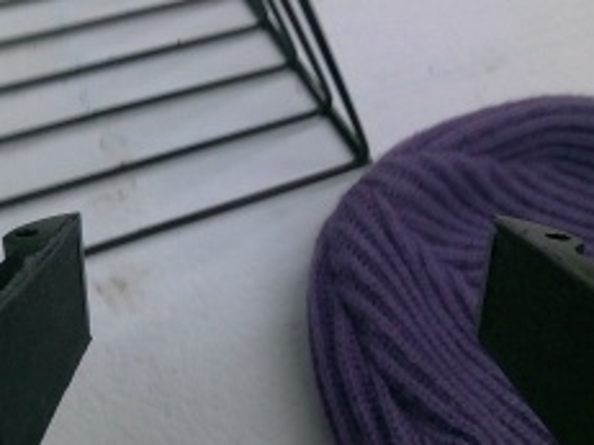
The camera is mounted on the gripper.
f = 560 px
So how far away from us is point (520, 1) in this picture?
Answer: 30.7 cm
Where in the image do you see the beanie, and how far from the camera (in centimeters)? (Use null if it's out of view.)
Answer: (505, 194), 19.8 cm
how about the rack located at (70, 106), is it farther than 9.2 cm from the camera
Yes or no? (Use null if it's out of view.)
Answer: yes
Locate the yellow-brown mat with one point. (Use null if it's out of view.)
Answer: null
